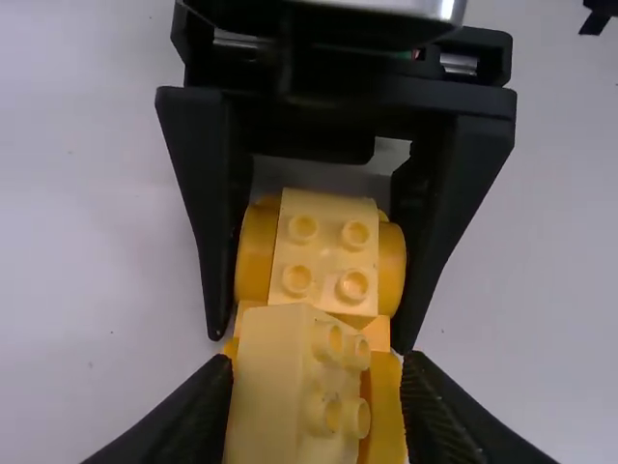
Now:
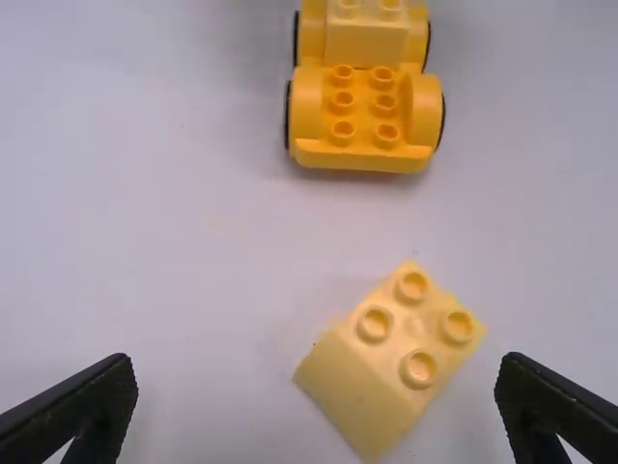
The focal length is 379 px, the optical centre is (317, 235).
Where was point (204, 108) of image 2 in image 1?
[113, 330]
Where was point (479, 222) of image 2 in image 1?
out of view
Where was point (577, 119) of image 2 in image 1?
[569, 363]
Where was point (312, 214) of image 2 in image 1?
out of view
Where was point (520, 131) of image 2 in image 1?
[502, 383]
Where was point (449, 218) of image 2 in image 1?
out of view
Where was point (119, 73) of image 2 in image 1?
[6, 260]
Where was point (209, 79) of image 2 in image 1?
[126, 278]
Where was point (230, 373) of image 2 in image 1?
out of view
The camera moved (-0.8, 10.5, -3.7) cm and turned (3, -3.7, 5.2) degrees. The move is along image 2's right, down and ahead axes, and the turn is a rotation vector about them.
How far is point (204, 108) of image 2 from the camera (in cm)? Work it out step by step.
Same point in image 1: (113, 330)
Lens distortion: small
With the camera's turn undone = (113, 330) rotated by (-3, 3.7, -5.2) degrees = (151, 365)
Parallax in y = 365 − 108 = 257 px
Pixels from centre = 365 − 235 = 130 px
Depth = (focal length × move down − pixels from centre × move ahead) / parallax = (379 × 10.5 − 130 × (-3.7)) / 257 = (3979.5 − (-481)) / 257 = 4460.5 / 257 = 17.4 cm
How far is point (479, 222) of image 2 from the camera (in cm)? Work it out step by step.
Same point in image 1: out of view, so can't triangulate
Estimated depth ≈ 14.9 cm
